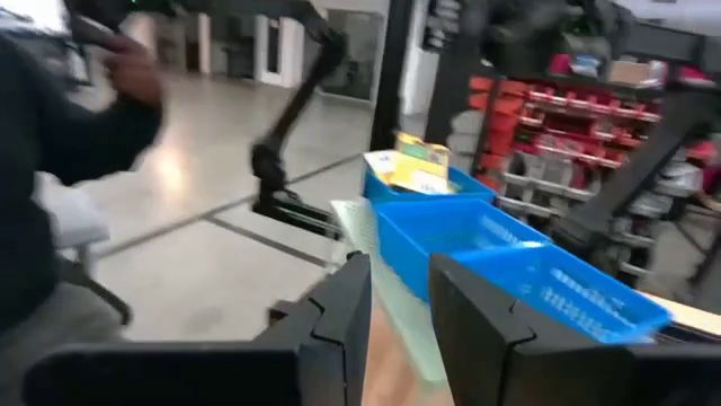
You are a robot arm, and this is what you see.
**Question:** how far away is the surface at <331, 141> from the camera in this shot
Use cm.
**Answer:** 458cm

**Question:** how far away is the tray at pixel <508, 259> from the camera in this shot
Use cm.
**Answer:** 33cm

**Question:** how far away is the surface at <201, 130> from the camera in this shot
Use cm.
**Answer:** 456cm

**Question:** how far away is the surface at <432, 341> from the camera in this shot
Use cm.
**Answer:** 29cm

